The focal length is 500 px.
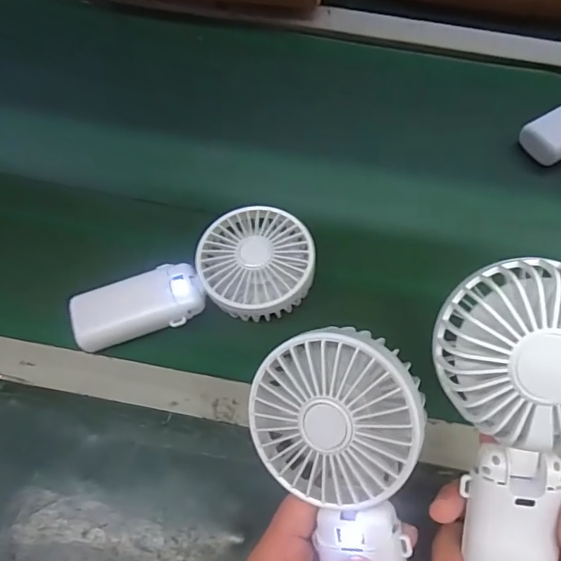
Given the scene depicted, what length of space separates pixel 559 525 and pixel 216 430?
21.3 centimetres

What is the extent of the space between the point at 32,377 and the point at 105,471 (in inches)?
3.63

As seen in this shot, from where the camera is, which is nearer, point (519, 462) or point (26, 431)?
point (519, 462)

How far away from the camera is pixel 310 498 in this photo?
0.250 meters

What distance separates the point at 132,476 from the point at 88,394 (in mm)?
69

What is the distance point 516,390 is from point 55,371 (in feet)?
1.029

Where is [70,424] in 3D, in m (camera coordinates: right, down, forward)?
(-0.144, 0.100, 0.356)

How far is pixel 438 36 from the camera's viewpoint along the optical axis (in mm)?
530

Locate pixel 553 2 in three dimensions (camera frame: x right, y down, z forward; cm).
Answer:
(29.6, -30.0, 53.0)

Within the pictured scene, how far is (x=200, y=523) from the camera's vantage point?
321mm

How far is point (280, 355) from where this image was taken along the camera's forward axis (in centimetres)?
25.2

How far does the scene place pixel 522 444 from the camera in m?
0.217

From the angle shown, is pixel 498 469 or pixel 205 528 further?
pixel 205 528

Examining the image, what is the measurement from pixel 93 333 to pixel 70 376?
0.034 metres

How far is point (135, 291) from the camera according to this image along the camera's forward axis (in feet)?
1.367

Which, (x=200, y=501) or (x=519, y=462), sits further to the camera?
(x=200, y=501)

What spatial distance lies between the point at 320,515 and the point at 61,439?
0.191 m

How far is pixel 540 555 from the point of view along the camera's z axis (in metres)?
0.229

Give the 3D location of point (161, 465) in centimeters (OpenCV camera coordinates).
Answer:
(-7.8, 12.5, 33.9)

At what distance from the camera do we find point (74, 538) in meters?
0.320

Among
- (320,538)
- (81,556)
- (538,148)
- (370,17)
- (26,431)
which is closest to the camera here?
(320,538)

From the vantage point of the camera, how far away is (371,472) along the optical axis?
0.237 meters

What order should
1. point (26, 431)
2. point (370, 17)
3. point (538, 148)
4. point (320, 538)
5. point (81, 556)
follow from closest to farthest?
point (320, 538) → point (81, 556) → point (26, 431) → point (538, 148) → point (370, 17)
